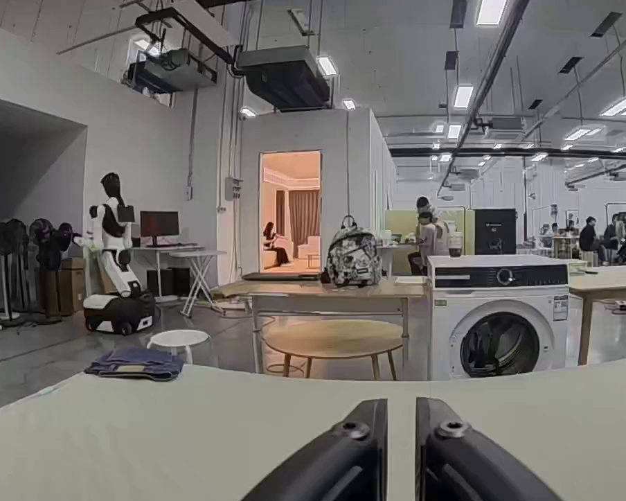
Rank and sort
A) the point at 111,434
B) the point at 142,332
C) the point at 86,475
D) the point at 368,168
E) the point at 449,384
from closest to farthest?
1. the point at 86,475
2. the point at 111,434
3. the point at 449,384
4. the point at 142,332
5. the point at 368,168

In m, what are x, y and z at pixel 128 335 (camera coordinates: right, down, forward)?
(-1.835, 0.833, 3.626)

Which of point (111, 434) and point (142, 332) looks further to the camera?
point (142, 332)

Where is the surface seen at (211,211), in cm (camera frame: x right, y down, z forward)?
(-168.6, -61.8, 642.1)

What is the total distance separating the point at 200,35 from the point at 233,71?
4.172 ft

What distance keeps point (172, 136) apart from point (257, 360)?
5.369 m

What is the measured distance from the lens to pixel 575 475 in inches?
19.91

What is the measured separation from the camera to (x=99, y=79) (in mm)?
4726

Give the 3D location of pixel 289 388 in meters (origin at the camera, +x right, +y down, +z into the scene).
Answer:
(-0.077, 0.387, 1.079)

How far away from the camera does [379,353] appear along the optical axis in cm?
179.8

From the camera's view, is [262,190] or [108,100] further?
[262,190]

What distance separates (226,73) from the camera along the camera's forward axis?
6348 millimetres

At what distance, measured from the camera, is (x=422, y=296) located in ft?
5.300

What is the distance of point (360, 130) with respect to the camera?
21.644 feet

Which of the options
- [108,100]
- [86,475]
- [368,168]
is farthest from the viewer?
[368,168]

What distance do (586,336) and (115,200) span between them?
4050mm

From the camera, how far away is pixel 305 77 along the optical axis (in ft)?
18.271

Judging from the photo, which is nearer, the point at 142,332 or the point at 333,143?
the point at 142,332

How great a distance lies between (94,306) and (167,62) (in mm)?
3731

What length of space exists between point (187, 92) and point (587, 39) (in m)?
8.379

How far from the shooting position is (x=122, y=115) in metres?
5.229

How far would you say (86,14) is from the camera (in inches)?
240.97

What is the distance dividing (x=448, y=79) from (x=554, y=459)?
30.160ft
